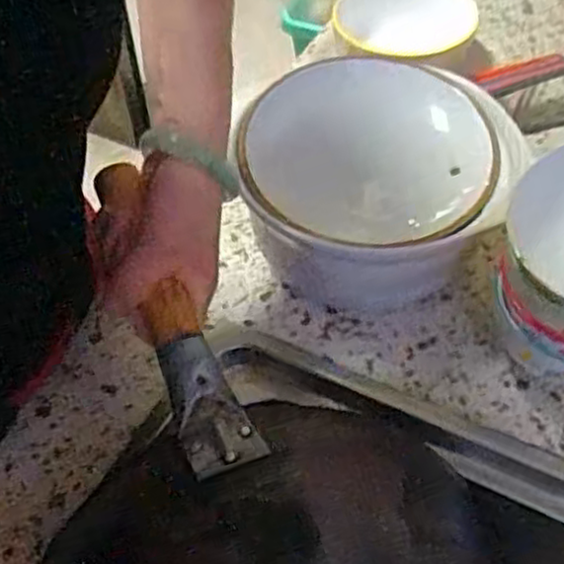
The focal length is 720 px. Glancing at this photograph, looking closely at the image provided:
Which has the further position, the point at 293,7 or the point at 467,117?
the point at 293,7

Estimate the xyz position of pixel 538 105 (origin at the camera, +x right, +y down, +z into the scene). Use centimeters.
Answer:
(23.9, -15.8, 72.9)

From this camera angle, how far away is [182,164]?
0.446m

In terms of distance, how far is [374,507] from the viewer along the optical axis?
0.420m

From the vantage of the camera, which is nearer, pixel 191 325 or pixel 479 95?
pixel 191 325

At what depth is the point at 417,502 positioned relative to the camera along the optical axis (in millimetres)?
435

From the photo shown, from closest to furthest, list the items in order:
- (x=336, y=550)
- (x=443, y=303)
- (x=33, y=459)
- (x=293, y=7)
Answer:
(x=336, y=550), (x=33, y=459), (x=443, y=303), (x=293, y=7)

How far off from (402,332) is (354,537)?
198mm

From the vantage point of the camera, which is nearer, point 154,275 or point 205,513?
point 205,513

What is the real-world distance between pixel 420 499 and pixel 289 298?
202 millimetres

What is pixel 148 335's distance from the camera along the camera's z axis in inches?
17.49

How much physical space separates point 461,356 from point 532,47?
1.297 ft

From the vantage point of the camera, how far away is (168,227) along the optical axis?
44.3cm

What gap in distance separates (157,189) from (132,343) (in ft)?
0.509

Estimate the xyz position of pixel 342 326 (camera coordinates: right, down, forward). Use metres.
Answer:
(0.046, 0.037, 0.562)

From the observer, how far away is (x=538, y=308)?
44.9 cm

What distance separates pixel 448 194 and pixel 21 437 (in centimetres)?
36.3

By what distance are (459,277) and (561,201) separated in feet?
0.420

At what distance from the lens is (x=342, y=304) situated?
0.572 m

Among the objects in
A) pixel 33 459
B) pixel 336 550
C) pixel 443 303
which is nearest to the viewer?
pixel 336 550

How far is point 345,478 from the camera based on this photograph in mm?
424

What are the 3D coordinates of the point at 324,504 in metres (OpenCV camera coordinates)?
(0.024, 0.128, 0.399)

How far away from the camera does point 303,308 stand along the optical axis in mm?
572
